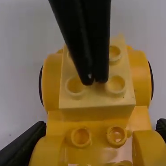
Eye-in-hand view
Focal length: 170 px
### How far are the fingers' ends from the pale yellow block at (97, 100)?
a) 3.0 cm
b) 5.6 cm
a) 3.0 cm

